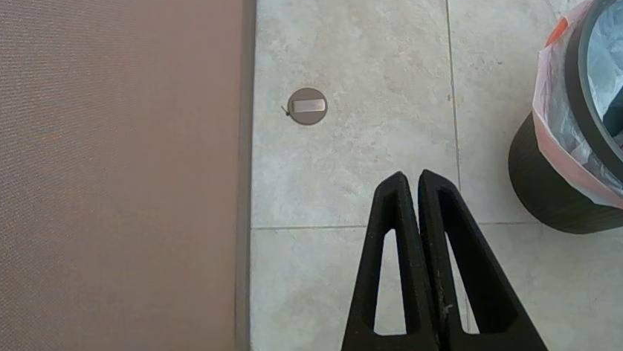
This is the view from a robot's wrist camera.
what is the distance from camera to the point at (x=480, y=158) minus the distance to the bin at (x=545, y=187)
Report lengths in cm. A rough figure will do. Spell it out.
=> Twelve centimetres.
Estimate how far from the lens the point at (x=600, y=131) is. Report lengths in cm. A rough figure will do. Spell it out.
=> Thirty-nine centimetres.
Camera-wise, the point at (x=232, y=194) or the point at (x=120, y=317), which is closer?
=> The point at (x=120, y=317).
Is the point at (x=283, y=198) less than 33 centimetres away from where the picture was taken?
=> No.
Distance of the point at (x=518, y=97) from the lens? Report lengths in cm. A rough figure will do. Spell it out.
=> Seventy-one centimetres.
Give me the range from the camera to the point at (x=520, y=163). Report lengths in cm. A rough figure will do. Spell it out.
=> Sixty-two centimetres.
